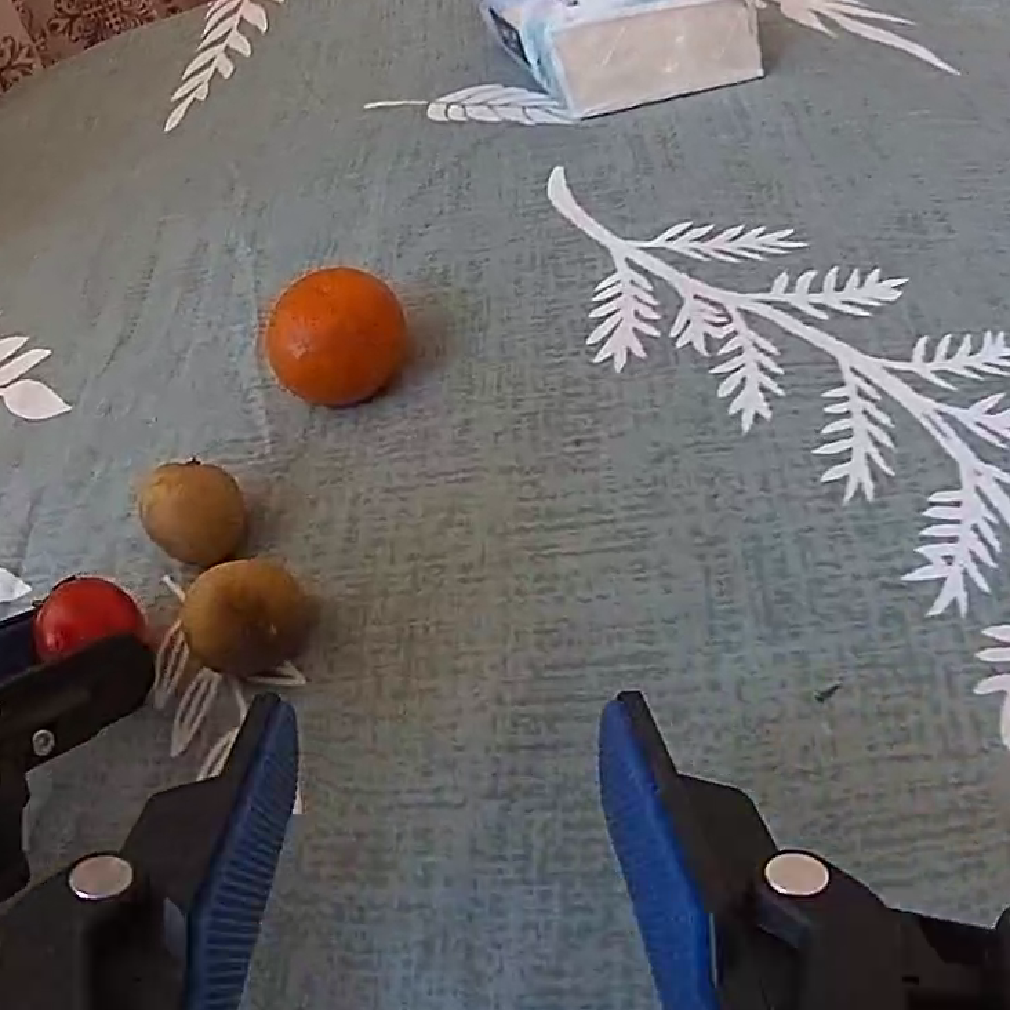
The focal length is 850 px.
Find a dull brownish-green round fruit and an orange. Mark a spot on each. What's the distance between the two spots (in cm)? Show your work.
Dull brownish-green round fruit: pixel (246, 618), depth ≈ 17.9 cm
Orange: pixel (338, 337), depth ≈ 22.4 cm
Offset in the image plane ≈ 7.1 cm
Depth offset = 22.4 − 17.9 = 4.5 cm
Straight-line distance = √(offset in the image plane² + depth offset²) = √(7.1² + 4.5²) = 8.4 cm
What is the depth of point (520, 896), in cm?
14.3
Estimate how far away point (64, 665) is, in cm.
16.2
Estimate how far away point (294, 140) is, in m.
0.363
